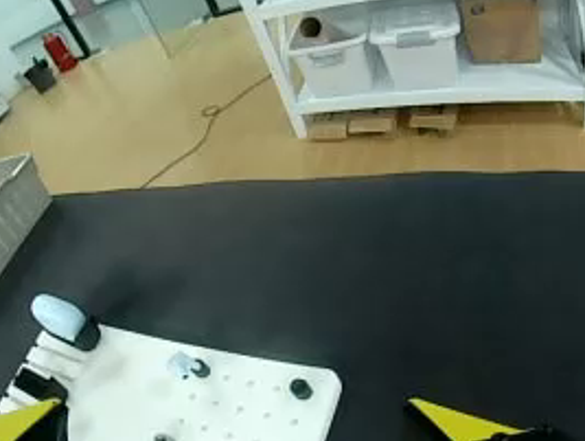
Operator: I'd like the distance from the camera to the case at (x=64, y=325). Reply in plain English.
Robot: 1.1 feet from the camera.
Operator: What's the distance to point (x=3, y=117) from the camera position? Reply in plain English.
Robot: It's about 12.8 feet away.
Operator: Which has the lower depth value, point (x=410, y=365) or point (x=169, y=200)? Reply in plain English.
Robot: Closer: point (x=410, y=365)
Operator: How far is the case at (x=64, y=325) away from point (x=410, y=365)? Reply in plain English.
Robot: Straight line: 0.9 feet.
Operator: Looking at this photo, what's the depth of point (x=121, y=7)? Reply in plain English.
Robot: Point (x=121, y=7) sits about 12.1 feet away.
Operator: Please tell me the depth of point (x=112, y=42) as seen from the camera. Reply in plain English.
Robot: It's 13.1 feet away.
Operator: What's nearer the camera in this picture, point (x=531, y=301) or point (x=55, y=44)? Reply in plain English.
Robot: Point (x=531, y=301), it seems.
